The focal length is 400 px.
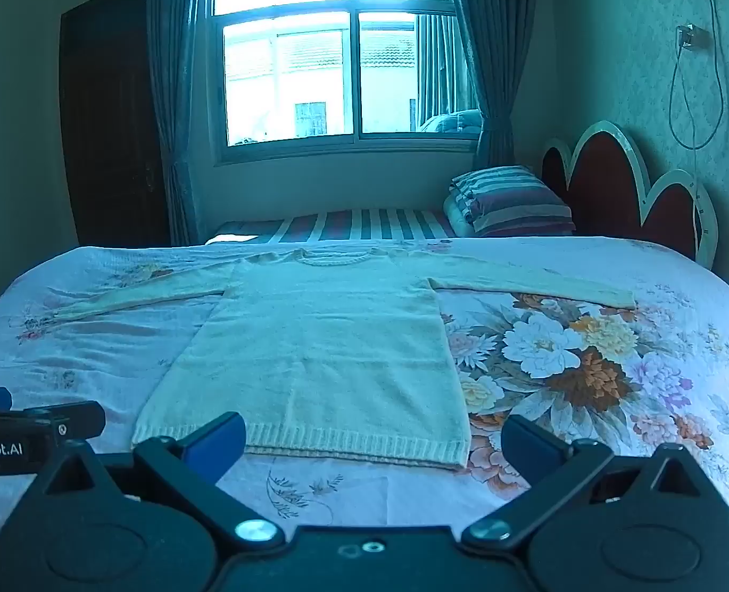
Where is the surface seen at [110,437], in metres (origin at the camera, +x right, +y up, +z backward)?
(-0.303, -0.160, -0.379)

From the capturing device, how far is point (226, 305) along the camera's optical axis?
67.0 centimetres

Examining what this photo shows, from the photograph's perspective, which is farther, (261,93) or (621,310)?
(261,93)

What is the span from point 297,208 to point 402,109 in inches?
35.53

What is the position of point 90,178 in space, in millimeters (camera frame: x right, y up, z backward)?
(-1919, 864, -2219)

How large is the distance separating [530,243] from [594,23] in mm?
1593

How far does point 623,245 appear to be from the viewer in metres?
0.87

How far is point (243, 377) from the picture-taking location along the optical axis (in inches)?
19.12

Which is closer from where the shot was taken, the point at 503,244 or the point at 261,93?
the point at 503,244

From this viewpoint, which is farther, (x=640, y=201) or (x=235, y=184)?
(x=235, y=184)

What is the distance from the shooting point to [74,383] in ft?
1.54

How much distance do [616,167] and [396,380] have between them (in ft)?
5.14

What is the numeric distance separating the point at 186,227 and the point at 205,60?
105.5 cm

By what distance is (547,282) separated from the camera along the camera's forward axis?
69.9cm

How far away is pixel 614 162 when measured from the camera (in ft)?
4.68

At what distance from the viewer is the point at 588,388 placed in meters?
0.44

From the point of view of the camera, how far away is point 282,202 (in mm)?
2359

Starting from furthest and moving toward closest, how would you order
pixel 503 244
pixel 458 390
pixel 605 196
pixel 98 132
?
1. pixel 98 132
2. pixel 605 196
3. pixel 503 244
4. pixel 458 390

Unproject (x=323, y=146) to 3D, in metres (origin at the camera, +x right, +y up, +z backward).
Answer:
(-0.249, 0.896, -2.258)

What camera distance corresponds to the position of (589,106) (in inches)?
65.91

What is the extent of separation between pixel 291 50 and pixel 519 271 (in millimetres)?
2112

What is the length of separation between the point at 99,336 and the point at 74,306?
17.4cm

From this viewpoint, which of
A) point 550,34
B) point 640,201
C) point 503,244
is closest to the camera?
point 503,244
